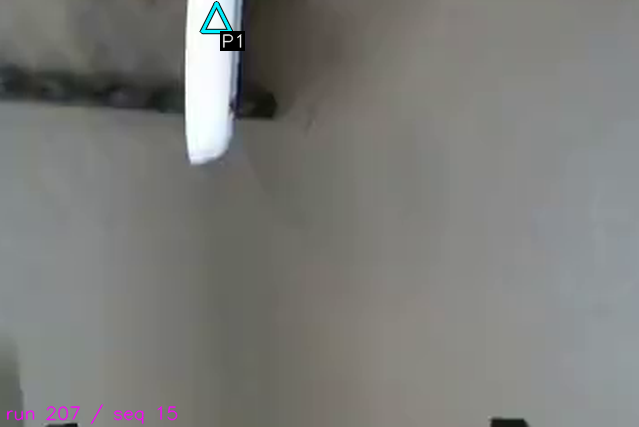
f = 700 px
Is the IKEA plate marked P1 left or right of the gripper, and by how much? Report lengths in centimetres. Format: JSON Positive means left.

{"left_cm": 5.4}

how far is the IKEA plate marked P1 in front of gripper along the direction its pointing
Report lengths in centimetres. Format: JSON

{"answer_cm": 23.3}

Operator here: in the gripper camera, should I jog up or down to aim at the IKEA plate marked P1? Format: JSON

{"answer": "up"}

